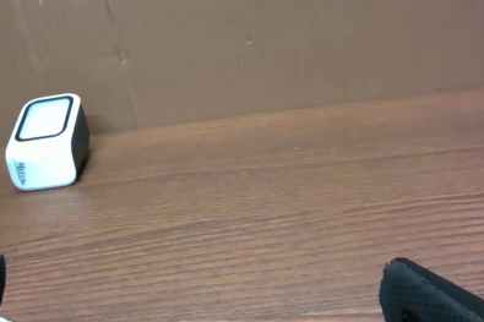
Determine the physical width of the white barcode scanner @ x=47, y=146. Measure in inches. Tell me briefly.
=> Width-wise, the white barcode scanner @ x=47, y=146 comes in at 4.3 in.
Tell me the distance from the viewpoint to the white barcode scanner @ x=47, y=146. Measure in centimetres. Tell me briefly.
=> From where the picture was taken, the white barcode scanner @ x=47, y=146 is about 50.6 cm away.
